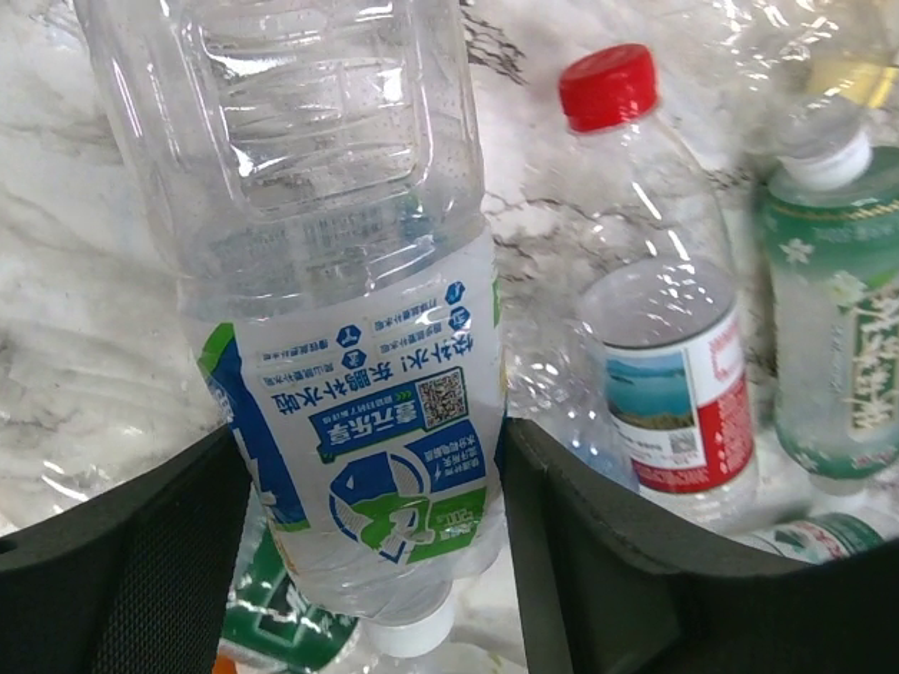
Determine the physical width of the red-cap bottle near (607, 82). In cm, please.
3.0

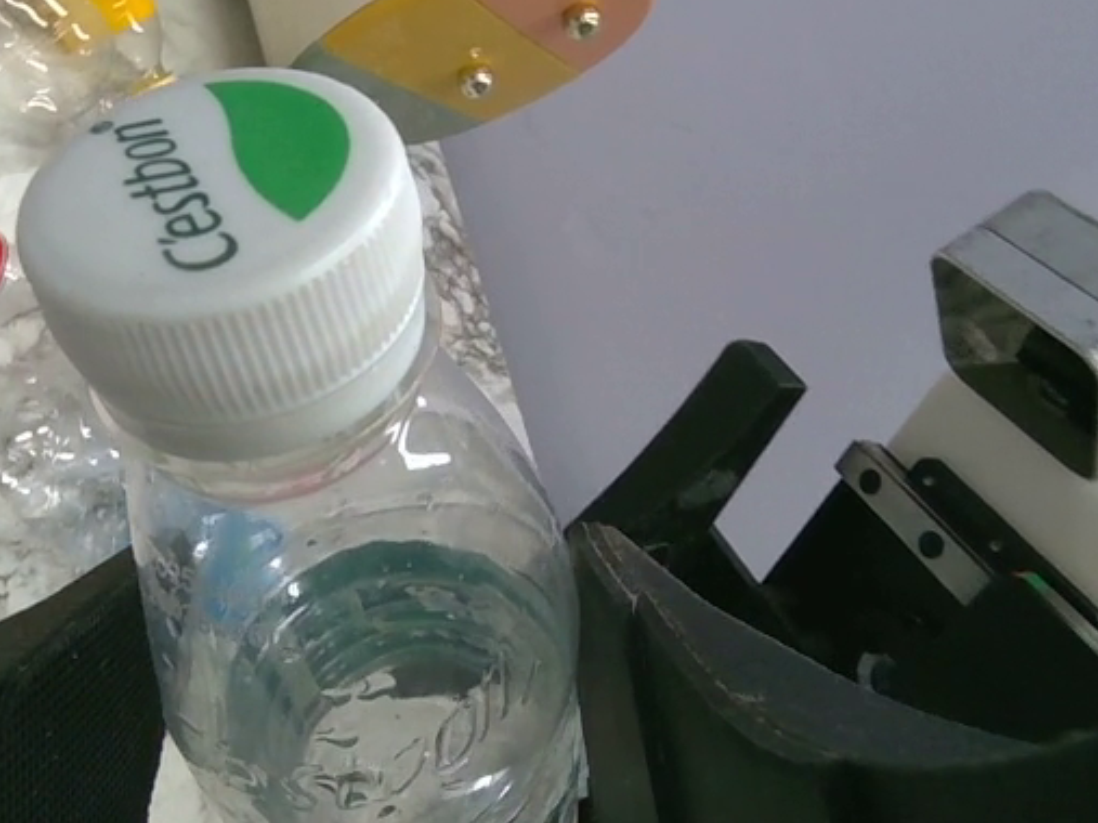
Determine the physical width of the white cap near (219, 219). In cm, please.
3.6

